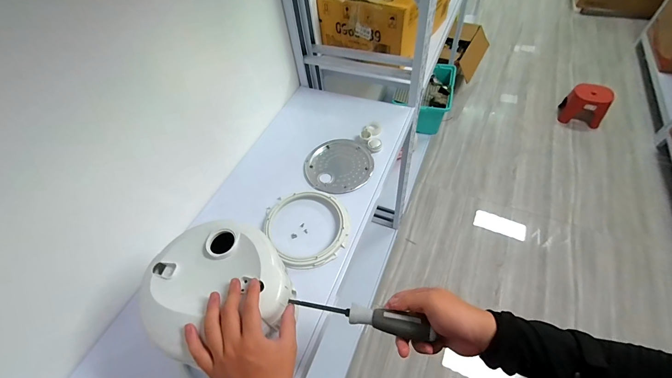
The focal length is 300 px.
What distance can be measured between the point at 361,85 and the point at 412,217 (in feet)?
2.729

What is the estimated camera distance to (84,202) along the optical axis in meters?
0.717

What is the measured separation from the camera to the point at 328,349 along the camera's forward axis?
1.351 m

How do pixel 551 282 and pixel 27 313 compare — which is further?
pixel 551 282

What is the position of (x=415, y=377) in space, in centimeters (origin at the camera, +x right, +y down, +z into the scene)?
(36.7, 87.1, 137.8)

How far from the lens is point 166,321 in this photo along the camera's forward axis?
1.288 ft

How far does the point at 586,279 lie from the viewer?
1.536m

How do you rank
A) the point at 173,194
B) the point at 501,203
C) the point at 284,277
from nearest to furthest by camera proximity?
the point at 284,277
the point at 173,194
the point at 501,203

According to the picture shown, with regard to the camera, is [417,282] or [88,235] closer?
[88,235]

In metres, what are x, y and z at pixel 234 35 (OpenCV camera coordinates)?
(-0.281, -0.425, 0.826)

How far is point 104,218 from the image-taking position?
2.437 ft

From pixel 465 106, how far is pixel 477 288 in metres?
1.715

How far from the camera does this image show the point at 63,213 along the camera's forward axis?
0.686m

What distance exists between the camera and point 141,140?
0.805m

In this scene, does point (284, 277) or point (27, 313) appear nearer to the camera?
point (284, 277)

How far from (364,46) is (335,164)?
20.34 inches

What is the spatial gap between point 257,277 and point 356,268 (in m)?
1.267

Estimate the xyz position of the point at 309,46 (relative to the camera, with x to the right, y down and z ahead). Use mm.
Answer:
(-87, -472, 985)

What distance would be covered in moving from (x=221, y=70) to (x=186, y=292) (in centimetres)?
66.0

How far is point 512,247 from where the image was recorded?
5.545 ft

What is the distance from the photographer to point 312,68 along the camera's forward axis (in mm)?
1054

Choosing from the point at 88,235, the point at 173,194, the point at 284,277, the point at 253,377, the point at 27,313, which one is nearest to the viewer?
the point at 253,377

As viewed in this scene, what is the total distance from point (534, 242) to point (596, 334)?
48.3 centimetres
